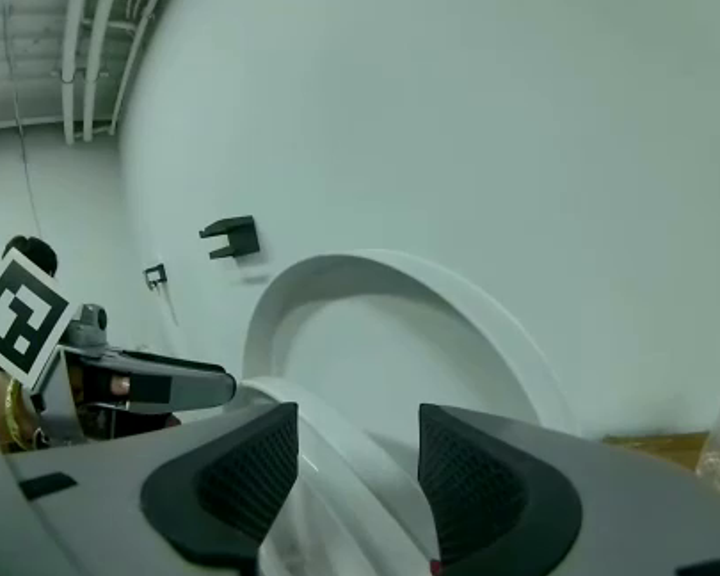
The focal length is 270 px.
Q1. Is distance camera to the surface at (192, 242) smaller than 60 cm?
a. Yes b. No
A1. b. No

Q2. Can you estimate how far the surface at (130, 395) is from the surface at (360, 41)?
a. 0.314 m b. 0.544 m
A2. b. 0.544 m

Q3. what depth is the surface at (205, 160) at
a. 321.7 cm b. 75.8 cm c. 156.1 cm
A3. b. 75.8 cm

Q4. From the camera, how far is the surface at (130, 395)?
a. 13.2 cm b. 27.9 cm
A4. a. 13.2 cm

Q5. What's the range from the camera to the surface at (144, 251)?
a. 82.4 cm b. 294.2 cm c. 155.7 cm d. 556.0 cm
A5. c. 155.7 cm

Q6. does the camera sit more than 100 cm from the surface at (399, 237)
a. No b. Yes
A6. a. No

